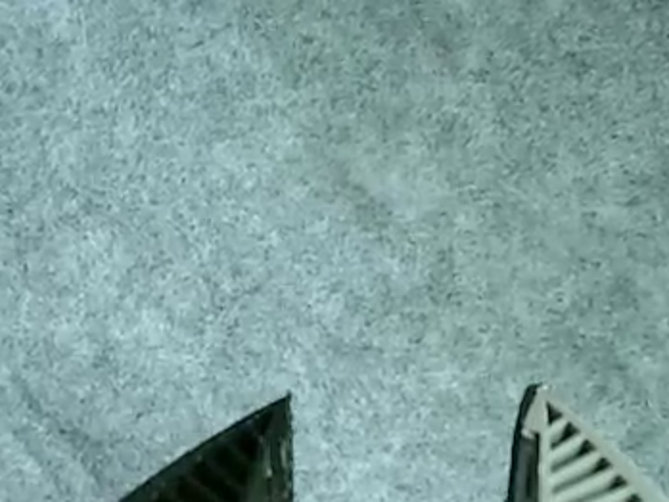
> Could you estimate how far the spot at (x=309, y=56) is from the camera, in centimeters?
18.0 cm
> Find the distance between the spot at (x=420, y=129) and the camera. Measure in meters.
0.186 m
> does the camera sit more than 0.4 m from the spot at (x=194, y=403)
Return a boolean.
false
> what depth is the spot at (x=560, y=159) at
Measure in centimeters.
19.4 cm
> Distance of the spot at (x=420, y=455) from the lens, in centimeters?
18.3 cm
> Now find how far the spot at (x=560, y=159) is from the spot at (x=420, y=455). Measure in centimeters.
7.2 cm
